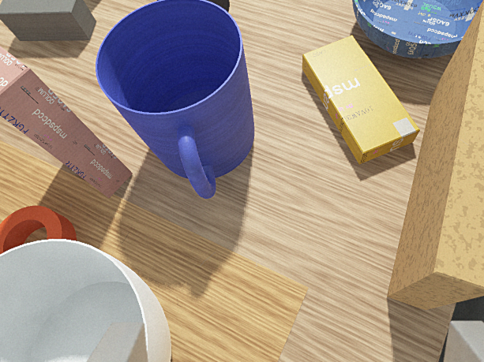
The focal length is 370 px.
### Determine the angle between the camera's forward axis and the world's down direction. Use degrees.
25

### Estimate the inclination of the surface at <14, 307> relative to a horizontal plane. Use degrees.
79

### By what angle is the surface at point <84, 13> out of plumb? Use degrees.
0

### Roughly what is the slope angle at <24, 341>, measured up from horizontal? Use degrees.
72

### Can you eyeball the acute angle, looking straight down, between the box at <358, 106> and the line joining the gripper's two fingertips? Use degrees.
68

